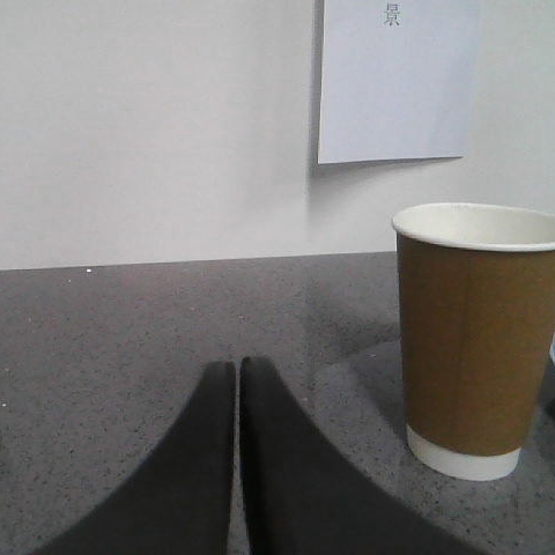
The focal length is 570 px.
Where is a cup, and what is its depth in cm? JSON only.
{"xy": [483, 268], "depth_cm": 25.2}
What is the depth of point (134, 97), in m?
0.636
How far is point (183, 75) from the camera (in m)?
0.635
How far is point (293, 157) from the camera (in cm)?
67.3
